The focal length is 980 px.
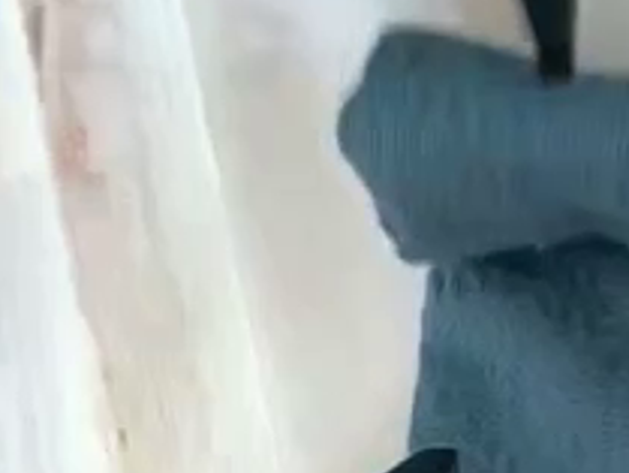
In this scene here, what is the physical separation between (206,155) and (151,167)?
15 millimetres

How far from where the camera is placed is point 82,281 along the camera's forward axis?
0.272 m

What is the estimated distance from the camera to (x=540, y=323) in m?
0.213

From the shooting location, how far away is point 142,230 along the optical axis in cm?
26.9

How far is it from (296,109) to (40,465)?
11.1cm

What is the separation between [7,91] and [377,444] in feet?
0.451

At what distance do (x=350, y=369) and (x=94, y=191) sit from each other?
0.273 feet

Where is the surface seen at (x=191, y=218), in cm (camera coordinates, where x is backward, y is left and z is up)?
(-26.5, 2.9, 0.4)

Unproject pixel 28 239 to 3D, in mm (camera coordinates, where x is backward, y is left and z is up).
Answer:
(-279, 71, -2)

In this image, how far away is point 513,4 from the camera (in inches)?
9.60

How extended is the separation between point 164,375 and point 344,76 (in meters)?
0.088

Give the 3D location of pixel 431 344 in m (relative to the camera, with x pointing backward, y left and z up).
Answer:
(-0.225, -0.027, -0.025)

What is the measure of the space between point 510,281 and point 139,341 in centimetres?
9.9

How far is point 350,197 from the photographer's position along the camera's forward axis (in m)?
0.251

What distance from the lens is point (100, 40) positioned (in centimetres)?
28.2

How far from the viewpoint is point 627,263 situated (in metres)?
0.206

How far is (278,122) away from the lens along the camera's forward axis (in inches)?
10.29

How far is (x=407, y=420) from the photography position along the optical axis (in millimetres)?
236
